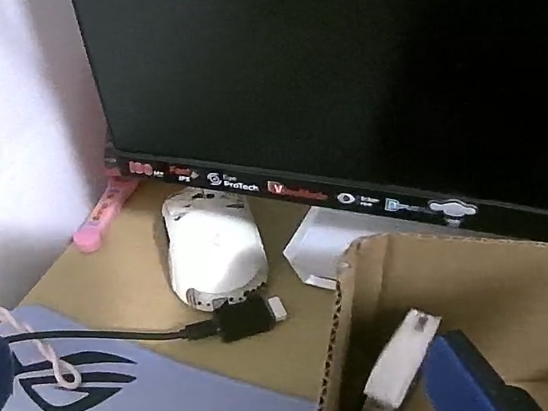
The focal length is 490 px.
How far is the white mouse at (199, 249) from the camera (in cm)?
31.1
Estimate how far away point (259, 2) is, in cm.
17.7
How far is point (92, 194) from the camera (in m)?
0.43
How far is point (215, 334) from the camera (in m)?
0.28
